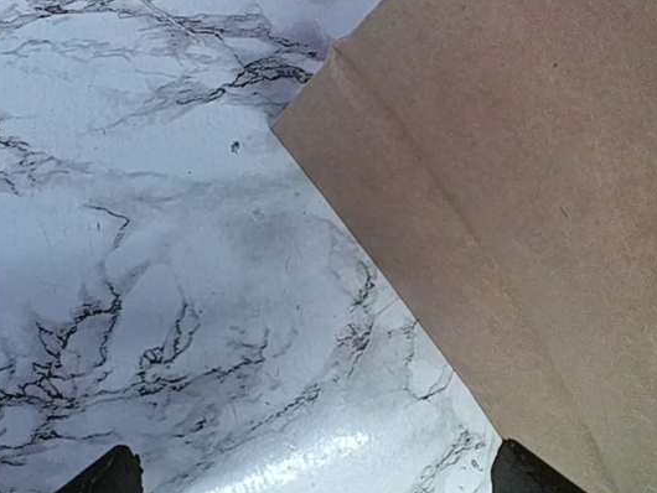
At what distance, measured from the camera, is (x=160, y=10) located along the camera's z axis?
151 millimetres

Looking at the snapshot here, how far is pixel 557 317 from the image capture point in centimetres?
12.4

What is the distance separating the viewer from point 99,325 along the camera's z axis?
12.2 cm

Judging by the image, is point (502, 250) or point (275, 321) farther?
point (275, 321)

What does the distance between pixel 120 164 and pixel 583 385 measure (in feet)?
0.616

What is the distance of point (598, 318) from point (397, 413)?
0.097 metres

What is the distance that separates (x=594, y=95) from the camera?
0.075m

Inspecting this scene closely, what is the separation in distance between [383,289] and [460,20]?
0.119 meters

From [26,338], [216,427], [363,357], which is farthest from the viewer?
[363,357]

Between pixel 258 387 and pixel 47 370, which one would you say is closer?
pixel 47 370

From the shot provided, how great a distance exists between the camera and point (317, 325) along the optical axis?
16.2 cm

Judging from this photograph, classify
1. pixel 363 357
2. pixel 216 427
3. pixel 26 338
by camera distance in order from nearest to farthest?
pixel 26 338
pixel 216 427
pixel 363 357

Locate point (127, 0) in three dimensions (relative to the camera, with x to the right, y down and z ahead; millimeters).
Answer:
(-85, -106, 144)

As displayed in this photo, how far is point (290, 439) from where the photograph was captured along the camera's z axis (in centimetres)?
14.7

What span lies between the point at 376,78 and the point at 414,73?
1.4cm

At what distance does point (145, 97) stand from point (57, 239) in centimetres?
6.3

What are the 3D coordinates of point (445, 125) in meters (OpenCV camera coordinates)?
(0.033, -0.034, 0.110)

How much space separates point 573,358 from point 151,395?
14.7cm

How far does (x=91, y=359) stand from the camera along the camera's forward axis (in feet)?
0.387

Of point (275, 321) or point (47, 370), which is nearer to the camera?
point (47, 370)

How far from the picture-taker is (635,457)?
0.431 feet

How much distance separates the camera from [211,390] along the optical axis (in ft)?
0.447

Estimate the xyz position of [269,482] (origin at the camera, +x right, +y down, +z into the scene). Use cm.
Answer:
(-2.1, 8.9, 13.9)
